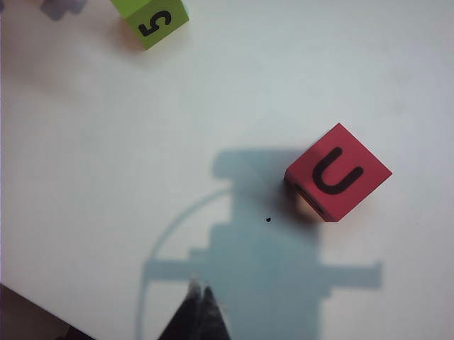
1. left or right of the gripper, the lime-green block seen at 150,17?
left
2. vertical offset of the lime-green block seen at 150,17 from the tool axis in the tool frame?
1.8 inches up
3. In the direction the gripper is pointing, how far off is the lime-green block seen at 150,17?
about 9.7 inches
